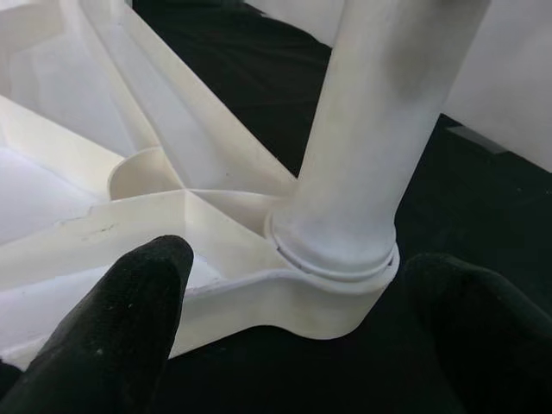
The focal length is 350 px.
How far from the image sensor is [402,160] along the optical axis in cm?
11.9

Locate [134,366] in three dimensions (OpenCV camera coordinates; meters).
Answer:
(-0.025, 0.028, 0.061)

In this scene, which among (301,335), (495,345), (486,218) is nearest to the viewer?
(495,345)

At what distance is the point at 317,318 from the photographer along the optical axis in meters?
0.156

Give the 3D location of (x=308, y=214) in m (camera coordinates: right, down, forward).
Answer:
(0.012, 0.003, 0.138)

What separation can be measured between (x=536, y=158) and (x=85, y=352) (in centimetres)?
40.7

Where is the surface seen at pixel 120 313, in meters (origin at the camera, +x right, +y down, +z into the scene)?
(-0.028, 0.019, 0.063)

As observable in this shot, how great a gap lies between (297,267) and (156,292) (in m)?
0.075

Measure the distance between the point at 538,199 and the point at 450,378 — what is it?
29.8 centimetres

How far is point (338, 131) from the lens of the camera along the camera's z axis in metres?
0.118

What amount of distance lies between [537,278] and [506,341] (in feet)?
0.714

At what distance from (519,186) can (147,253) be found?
0.345 meters

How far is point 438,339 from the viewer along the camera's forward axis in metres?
0.084

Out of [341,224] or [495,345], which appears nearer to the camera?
[495,345]

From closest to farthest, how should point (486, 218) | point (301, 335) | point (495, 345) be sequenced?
point (495, 345)
point (301, 335)
point (486, 218)

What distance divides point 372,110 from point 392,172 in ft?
0.078

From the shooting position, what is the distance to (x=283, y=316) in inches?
6.26

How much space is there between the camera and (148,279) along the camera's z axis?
0.073 metres

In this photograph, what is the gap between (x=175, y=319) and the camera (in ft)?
0.262

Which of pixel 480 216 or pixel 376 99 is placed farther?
pixel 480 216

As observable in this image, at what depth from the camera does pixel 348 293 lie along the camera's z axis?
0.142m

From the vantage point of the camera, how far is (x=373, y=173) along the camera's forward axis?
0.121m

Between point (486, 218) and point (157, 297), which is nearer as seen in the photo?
point (157, 297)
